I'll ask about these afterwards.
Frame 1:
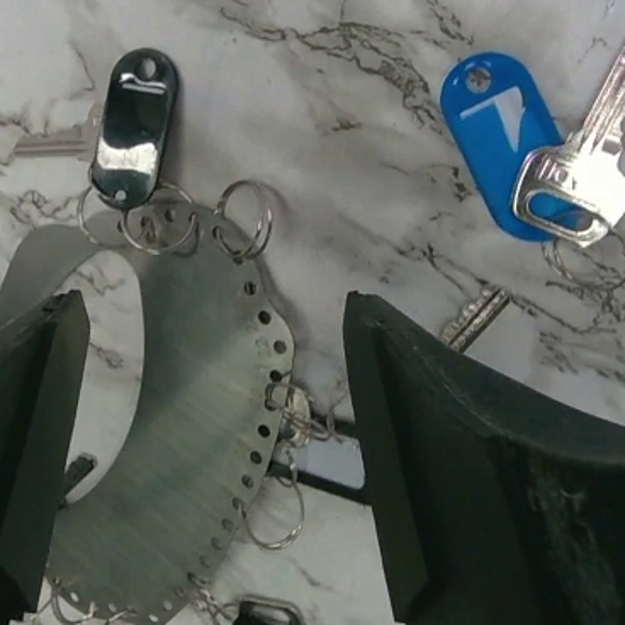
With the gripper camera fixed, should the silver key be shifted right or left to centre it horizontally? left
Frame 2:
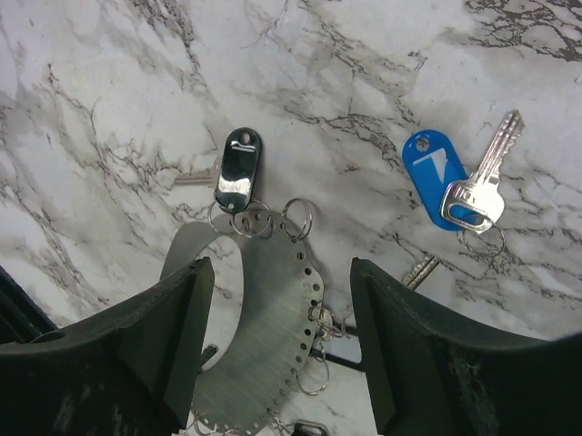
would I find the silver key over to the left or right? right
